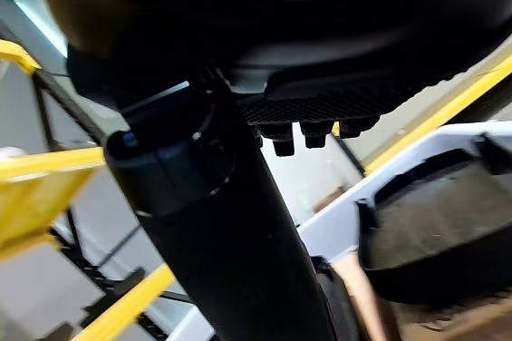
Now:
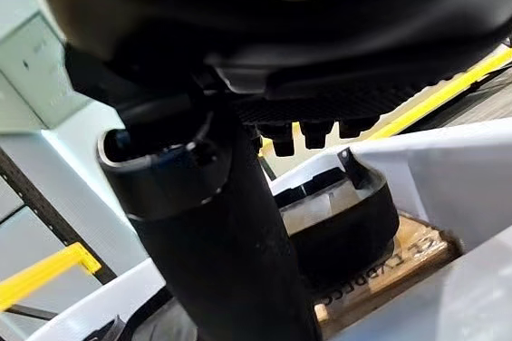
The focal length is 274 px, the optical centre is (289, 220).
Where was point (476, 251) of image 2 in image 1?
out of view
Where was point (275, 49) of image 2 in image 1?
on the gripper
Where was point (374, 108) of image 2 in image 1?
on the gripper
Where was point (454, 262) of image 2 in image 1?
out of view
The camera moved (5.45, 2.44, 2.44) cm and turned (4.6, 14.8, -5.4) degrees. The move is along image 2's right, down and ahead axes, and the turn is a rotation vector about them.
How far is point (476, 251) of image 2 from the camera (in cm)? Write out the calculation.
Same point in image 1: out of view, so can't triangulate
Depth by eye ≈ 9.5 cm
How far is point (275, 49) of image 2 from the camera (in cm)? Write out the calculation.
Same point in image 1: it moves with the camera, so can't triangulate
Depth by eye ≈ 5.0 cm
